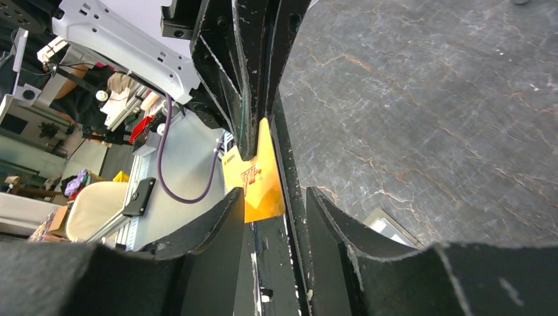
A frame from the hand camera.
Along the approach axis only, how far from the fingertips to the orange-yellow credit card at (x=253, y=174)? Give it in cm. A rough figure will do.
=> 2
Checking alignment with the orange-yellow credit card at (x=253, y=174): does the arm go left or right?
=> left
